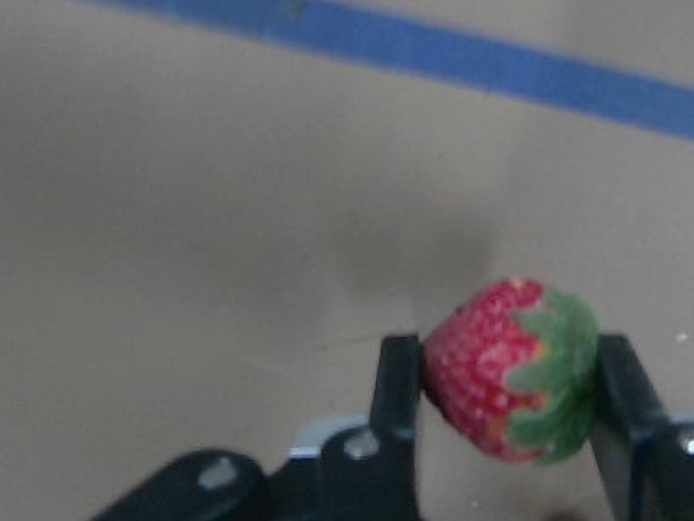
Measured across, the held strawberry comes to 1.1 in.
From the lens, the held strawberry is about 5.2 in away.
